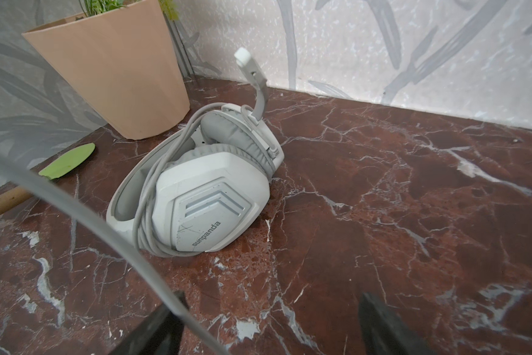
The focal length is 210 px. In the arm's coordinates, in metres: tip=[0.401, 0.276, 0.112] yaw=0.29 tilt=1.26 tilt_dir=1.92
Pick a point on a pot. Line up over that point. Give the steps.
Pot: pixel (112, 69)
Spot straight below the gripper: (289, 345)
Error right in the picture ≈ -0.230 m
Error up in the picture ≈ 0.303 m
Picture right, in the arm's axes = (cos(yaw), sin(yaw)) = (cos(0.29), sin(0.29)) = (0.958, 0.286)
Picture up, in the arm's axes = (-sin(yaw), cos(yaw)) = (-0.286, 0.958)
Move = error right · picture right + error up · picture up = -0.230 · (0.958, 0.286) + 0.303 · (-0.286, 0.958) = (-0.307, 0.224) m
Target = tip + move = (0.401, 0.276) + (-0.307, 0.224) = (0.094, 0.500) m
Distance to move = √((-0.307)² + 0.224²) = 0.380 m
Lined up already (within 0.02 m)? 0.380 ≥ 0.02, so no
